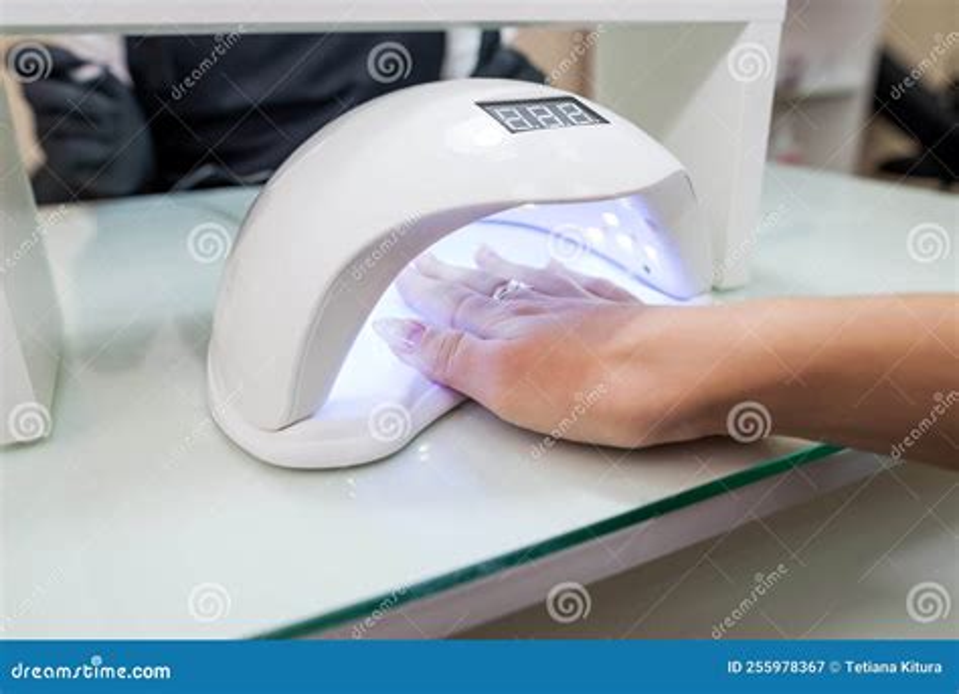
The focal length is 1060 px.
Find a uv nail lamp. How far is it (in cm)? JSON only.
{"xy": [415, 209], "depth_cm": 40.1}
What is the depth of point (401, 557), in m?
0.38
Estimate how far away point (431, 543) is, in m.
0.39
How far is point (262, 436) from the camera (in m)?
0.43
